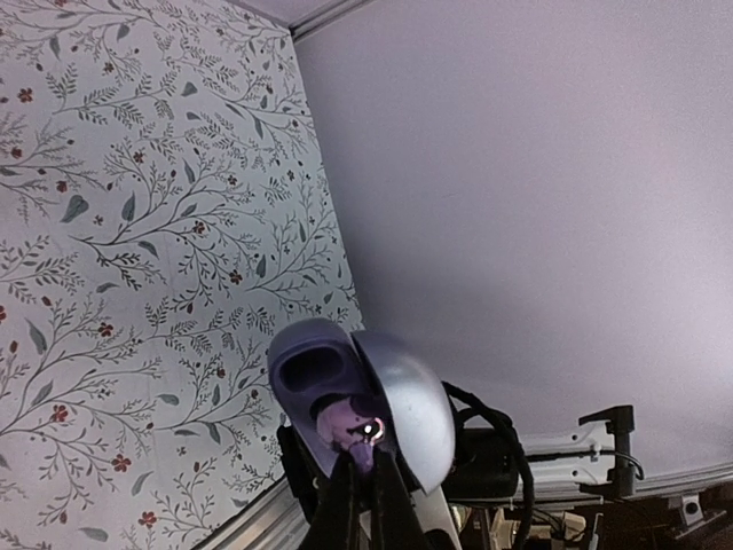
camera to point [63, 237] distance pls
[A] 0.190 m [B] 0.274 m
B

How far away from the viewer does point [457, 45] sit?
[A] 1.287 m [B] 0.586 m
B

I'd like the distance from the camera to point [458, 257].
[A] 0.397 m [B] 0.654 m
B

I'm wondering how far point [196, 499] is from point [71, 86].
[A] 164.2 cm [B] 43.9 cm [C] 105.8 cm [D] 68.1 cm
B

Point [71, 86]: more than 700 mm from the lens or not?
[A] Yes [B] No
B

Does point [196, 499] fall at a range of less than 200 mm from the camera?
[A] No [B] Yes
A

